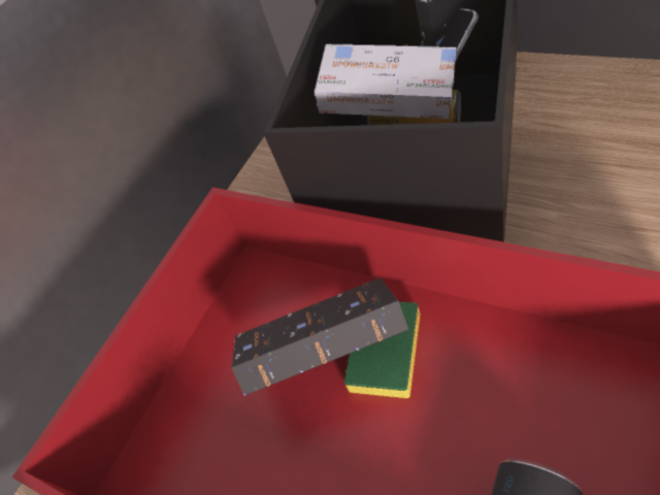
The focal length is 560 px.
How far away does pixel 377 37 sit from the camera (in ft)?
3.043

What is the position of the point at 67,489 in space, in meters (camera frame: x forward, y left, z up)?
(0.617, 0.290, -0.267)

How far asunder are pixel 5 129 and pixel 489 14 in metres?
0.708

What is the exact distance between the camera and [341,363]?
2.228ft

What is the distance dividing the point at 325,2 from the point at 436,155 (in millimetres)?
328

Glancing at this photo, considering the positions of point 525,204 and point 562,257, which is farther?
point 525,204

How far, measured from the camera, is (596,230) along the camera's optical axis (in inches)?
27.86

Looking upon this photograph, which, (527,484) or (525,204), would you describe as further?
(525,204)

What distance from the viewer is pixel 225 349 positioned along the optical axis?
73.3 cm

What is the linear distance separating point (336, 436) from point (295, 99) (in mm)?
406

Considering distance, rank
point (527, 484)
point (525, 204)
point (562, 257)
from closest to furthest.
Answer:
point (527, 484) → point (562, 257) → point (525, 204)

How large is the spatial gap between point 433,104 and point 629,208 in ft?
0.954

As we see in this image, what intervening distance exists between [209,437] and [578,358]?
430 mm

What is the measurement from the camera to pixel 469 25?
74.0cm

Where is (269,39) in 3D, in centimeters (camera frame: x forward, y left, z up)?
(119.5, 12.9, 44.4)

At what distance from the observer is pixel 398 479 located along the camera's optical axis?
58.3cm

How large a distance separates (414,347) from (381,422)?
0.093 metres

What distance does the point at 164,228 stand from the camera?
1.037 metres

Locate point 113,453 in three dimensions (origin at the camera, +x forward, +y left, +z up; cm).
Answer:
(67.1, 25.9, -24.7)

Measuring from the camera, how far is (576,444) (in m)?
0.561

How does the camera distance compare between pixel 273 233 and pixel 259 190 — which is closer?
pixel 273 233

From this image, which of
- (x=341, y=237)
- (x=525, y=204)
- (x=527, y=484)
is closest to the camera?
(x=527, y=484)

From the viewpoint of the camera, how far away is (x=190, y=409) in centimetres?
69.1
